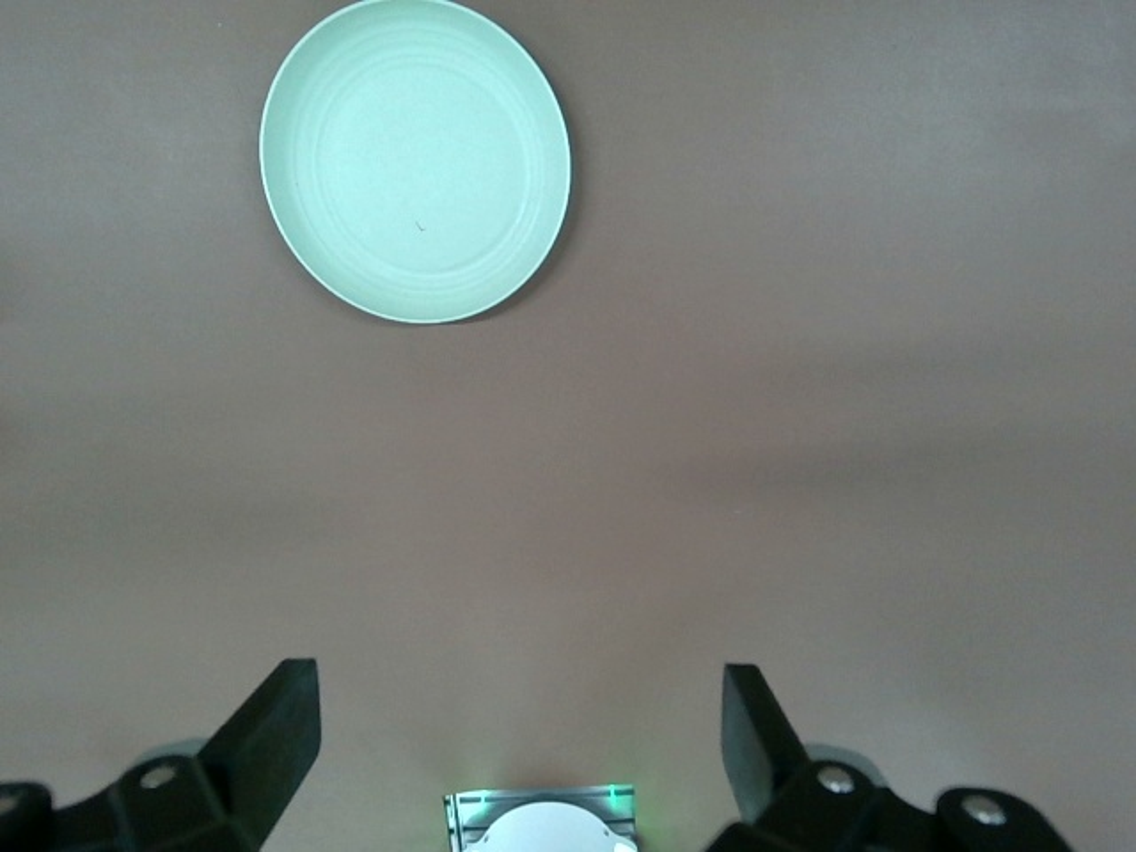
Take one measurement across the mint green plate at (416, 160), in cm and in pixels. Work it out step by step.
Real size ≈ 22.5 cm
Edge pixels: (261, 161), (568, 161)
Size in pixels = 568 - 261 = 307 px
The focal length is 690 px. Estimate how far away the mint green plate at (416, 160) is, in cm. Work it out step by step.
Distance from the camera = focal length × real size / size in pixels = 690 × 22.5 / 307 = 50.6 cm
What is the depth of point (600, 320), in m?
0.56
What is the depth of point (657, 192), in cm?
53.1
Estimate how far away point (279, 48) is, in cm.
49.6
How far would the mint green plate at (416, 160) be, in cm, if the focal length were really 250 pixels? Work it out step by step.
Distance from the camera = focal length × real size / size in pixels = 250 × 22.5 / 307 = 18.3 cm
